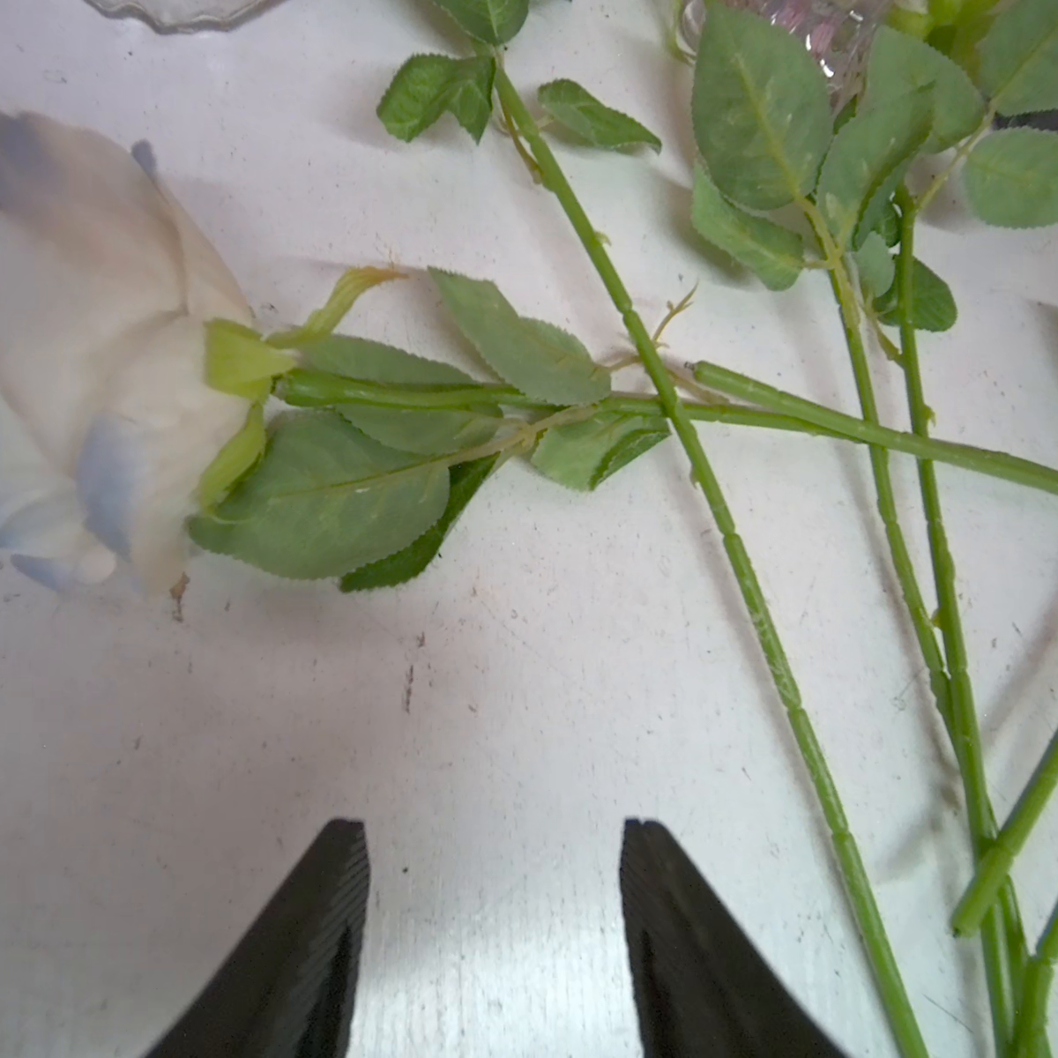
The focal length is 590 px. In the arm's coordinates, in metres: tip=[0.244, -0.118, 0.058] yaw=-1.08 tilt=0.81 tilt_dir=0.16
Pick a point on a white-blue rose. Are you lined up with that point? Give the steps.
White-blue rose: at (66, 277)
Where the gripper would land if lowered vertically: (421, 810)
Error right in the image ≈ -0.068 m
Error up in the image ≈ 0.075 m
Image right, in the arm's axes = (cos(yaw), sin(yaw)) = (cos(-1.08), sin(-1.08)) = (0.471, -0.882)
Image up, in the arm's axes = (-sin(yaw), cos(yaw)) = (0.882, 0.471)
Move = error right * image right + error up * image up = -0.068 * (0.471, -0.882) + 0.075 * (0.882, 0.471) = (0.034, 0.095) m
New position = tip + move = (0.244, -0.118) + (0.034, 0.095) = (0.278, -0.023) m
Distance to move = sqrt(0.034^2 + 0.095^2) = 0.101 m
Lined up (within 0.02 m)? 0.101 >= 0.02, so no
